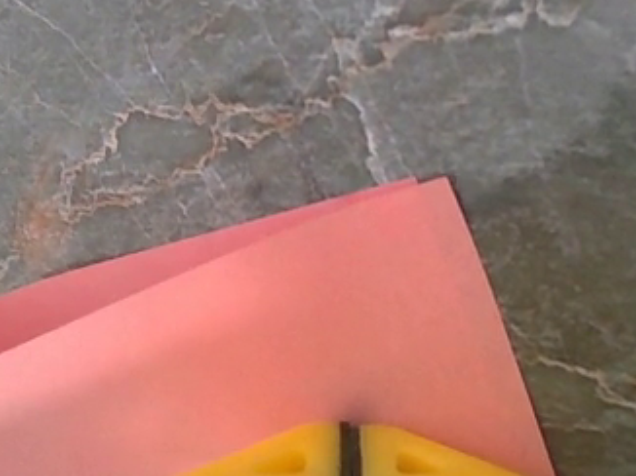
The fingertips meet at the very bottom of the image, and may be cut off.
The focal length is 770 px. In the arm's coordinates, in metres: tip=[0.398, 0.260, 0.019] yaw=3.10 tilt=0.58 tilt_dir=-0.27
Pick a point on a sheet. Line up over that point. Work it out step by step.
Sheet: pixel (211, 332)
Where the gripper would land: (359, 454)
Gap right in the picture ≈ -0.015 m
Gap up in the picture ≈ 0.016 m
Picture right, in the arm's axes = (cos(yaw), sin(yaw)) = (cos(3.10), sin(3.10)) = (-0.999, 0.042)
Picture up, in the arm's axes = (-sin(yaw), cos(yaw)) = (-0.042, -0.999)
Move = gap right * picture right + gap up * picture up = -0.015 * (-0.999, 0.042) + 0.016 * (-0.042, -0.999) = (0.014, -0.017) m
Goal = tip + move = (0.398, 0.260) + (0.014, -0.017) = (0.412, 0.243) m
Distance to move = sqrt(0.014^2 + (-0.017)^2) = 0.022 m
Lined up to begin with (within 0.02 m)? 0.022 >= 0.02, so no
